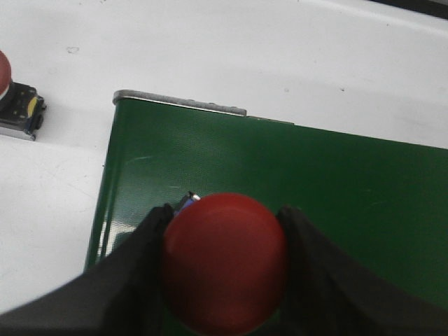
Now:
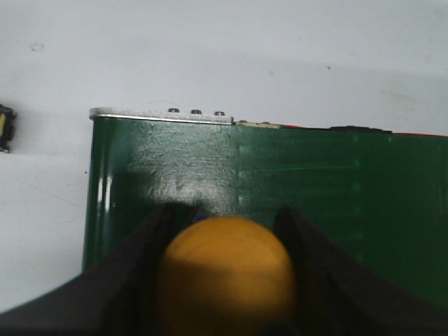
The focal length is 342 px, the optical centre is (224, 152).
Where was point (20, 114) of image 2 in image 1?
[50, 106]
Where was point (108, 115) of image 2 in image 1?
[130, 97]
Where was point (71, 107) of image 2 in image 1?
[97, 105]
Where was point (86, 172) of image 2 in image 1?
[103, 165]
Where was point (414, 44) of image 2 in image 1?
[428, 75]
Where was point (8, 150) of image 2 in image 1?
[34, 138]
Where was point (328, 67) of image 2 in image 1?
[342, 89]
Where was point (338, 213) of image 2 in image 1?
[346, 215]
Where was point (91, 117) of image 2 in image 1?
[114, 100]
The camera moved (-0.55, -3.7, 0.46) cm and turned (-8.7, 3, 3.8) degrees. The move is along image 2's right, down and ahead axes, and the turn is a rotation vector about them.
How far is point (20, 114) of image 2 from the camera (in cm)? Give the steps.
In image 1: (50, 106)
Lens distortion: small
With the camera's turn undone = (50, 106) rotated by (8.7, -3, -3.8) degrees = (16, 63)
Disparity in y = 63 - 114 = -51 px
Pixels from centre = 63 - 152 = -89 px
Depth = (focal length · move down - pixels from centre · move ahead) / disparity = (342 · (-3.7) - (-89) · 0.46) / (-51) = (-1265.4 - (-40.94)) / (-51) = -1224.46 / (-51) = 24.0 cm
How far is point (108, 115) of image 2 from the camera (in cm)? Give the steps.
In image 1: (130, 97)
Lens distortion: small
With the camera's turn undone = (130, 97) rotated by (8.7, -3, -3.8) degrees = (101, 48)
Disparity in y = 48 - 115 = -67 px
Pixels from centre = 48 - 152 = -104 px
Depth = (focal length · move down - pixels from centre · move ahead) / disparity = (342 · (-3.7) - (-104) · 0.46) / (-67) = (-1265.4 - (-47.84)) / (-67) = -1217.56 / (-67) = 18.2 cm
